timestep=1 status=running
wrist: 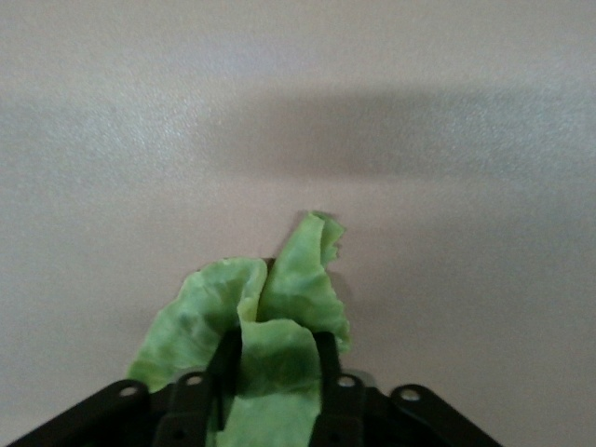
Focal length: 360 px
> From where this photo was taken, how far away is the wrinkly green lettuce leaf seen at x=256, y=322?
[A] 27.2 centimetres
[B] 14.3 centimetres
B
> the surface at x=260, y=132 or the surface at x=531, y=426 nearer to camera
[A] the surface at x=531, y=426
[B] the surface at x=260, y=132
B
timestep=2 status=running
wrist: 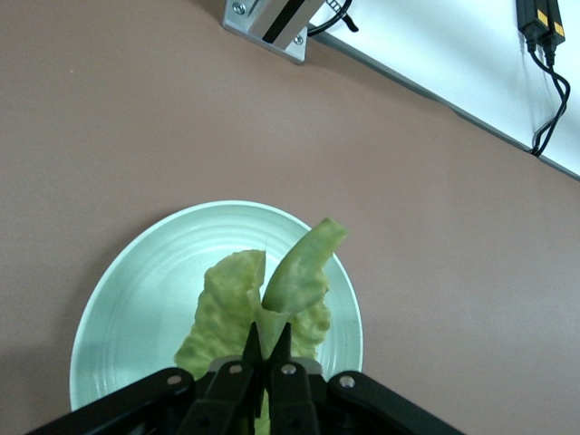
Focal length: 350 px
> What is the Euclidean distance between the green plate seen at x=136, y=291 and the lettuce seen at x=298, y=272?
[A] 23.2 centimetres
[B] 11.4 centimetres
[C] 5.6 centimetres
B
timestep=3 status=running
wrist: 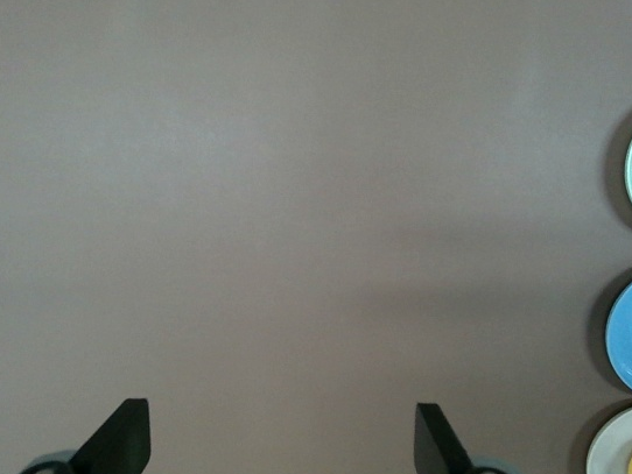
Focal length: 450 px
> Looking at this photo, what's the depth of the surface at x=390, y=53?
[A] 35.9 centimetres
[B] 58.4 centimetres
B
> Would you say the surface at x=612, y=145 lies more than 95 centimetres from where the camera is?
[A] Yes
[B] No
B
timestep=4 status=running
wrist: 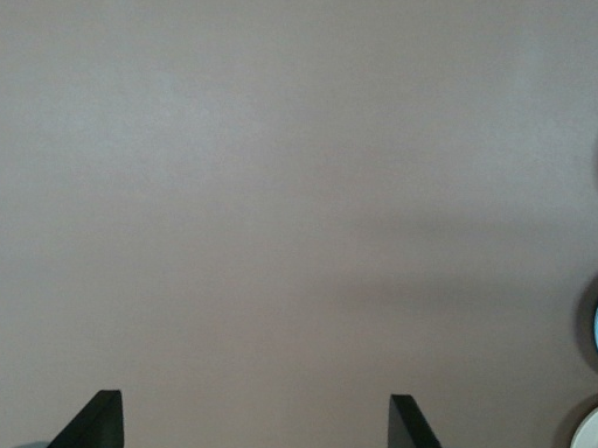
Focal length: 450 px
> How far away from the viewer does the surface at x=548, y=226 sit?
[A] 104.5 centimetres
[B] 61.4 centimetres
B
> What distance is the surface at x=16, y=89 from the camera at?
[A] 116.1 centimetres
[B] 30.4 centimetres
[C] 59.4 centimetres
C
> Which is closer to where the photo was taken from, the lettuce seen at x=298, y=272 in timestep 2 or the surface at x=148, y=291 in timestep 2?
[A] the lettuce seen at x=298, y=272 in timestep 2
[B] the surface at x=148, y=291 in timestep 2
A
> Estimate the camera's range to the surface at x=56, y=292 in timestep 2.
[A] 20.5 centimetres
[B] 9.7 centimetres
A
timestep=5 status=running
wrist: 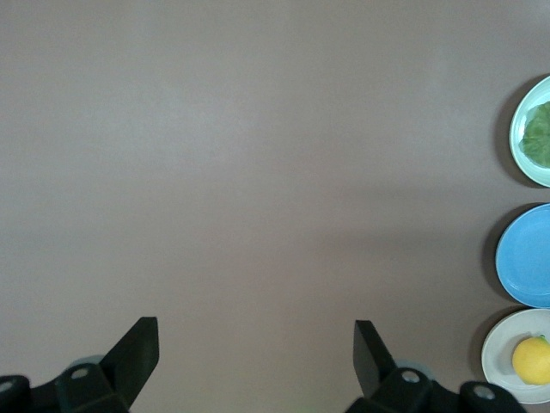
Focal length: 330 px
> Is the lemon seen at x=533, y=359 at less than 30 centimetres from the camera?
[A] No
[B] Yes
A
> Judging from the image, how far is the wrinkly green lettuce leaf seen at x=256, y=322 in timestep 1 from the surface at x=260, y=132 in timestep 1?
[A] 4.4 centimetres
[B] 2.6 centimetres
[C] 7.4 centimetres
C
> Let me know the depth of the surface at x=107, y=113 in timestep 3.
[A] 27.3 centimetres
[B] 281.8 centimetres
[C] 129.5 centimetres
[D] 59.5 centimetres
D
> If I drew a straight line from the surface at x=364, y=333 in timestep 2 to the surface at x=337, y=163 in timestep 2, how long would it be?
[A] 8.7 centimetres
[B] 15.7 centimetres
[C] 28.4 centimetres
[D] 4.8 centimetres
B
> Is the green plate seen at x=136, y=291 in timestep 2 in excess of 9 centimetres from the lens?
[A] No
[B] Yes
B
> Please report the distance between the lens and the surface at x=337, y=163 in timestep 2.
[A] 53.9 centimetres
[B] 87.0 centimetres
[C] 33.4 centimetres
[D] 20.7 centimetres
C
